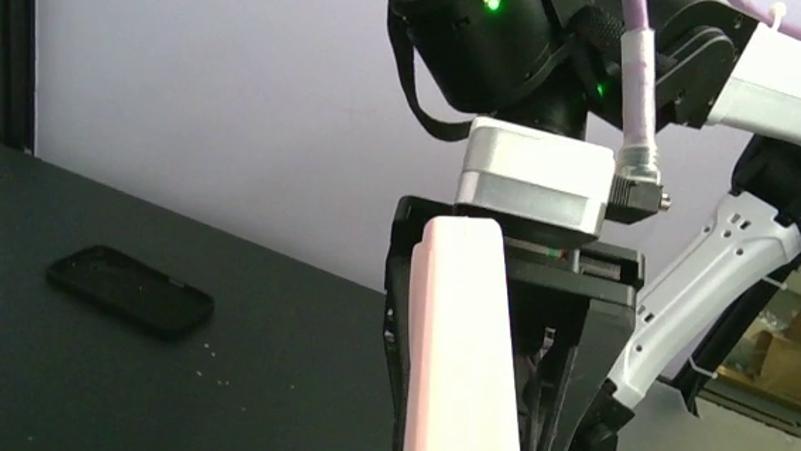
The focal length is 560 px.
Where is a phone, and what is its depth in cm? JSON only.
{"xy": [108, 279], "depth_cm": 56.9}
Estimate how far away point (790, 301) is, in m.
2.84
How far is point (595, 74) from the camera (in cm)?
26.1
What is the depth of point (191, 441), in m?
0.45
